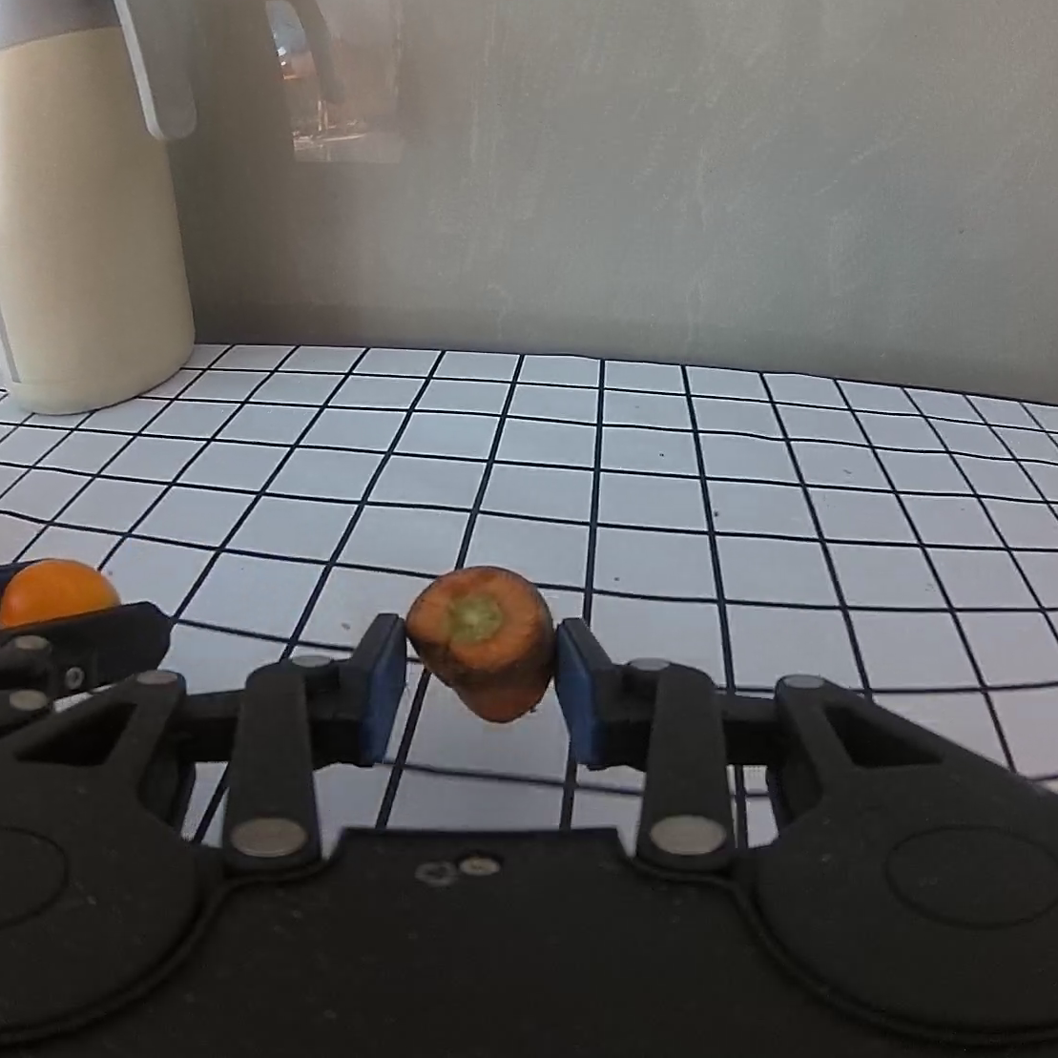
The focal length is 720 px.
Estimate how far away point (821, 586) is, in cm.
22.9
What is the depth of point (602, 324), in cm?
43.0
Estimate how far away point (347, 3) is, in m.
0.352
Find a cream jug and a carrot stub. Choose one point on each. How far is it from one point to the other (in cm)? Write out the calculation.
Cream jug: pixel (79, 200), depth ~ 31.4 cm
Carrot stub: pixel (482, 644), depth ~ 13.6 cm
Gap across the image ~ 27.4 cm
Depth gap = 31.4 - 13.6 = 17.8 cm
Straight-line distance = sqrt(gap across the image**2 + depth gap**2) = sqrt(27.4**2 + 17.8**2) = 32.7 cm
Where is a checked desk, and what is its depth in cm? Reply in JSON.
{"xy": [785, 487], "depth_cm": 28.2}
